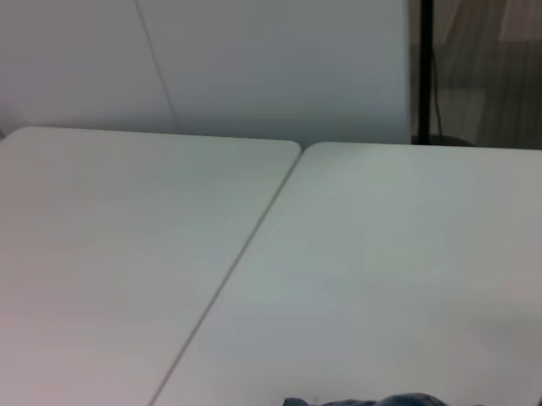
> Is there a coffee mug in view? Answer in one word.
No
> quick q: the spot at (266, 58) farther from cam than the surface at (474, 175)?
Yes
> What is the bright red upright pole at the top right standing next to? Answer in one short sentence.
The pole is black, not red, and it stands next to a pale panel.
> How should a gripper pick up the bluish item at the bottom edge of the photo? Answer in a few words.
Move it fully into view first.
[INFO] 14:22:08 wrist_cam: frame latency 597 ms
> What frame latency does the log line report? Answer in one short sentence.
The log reports a frame latency of 597 ms.
